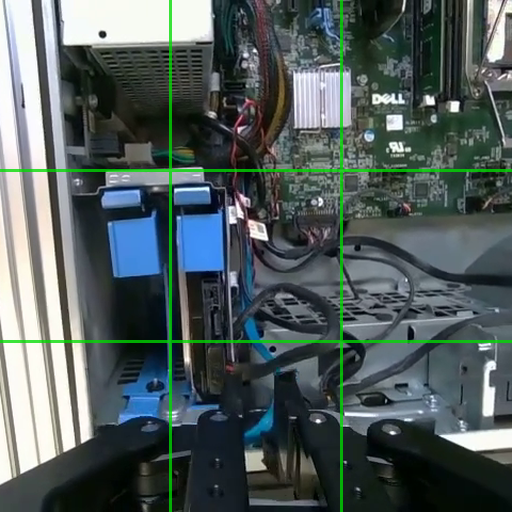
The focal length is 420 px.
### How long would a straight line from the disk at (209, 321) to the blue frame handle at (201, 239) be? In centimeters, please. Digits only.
4.1

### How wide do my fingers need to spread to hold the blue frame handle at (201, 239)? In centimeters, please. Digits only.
2.0

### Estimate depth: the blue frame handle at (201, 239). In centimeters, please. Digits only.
19.4

